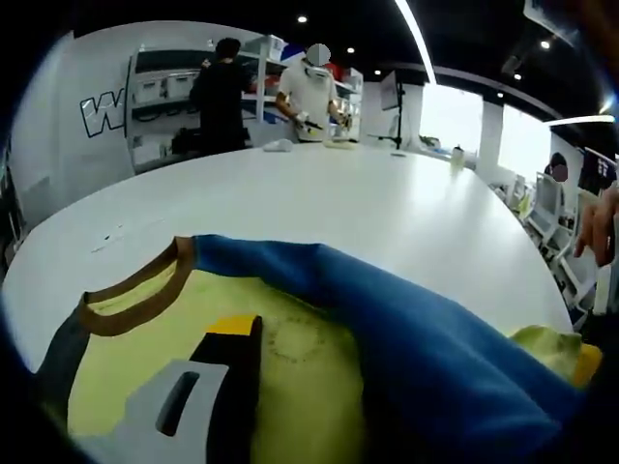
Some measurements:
### Camera-to-yellow garment at 300,386 range (inches)? A rough figure will do.
roughly 3 in

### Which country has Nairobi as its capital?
Kenya

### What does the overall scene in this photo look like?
It is a wide-angle view of a bright indoor workspace with a large pale table and a multicoloured garment lying in the foreground. People are standing near shelves at the back, and there are windows and chairs off to the right.

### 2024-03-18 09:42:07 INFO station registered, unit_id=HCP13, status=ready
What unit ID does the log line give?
HCP13

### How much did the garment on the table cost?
The photo can't show what the garment cost.

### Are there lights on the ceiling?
Yes, several lights are lit on the dark ceiling.

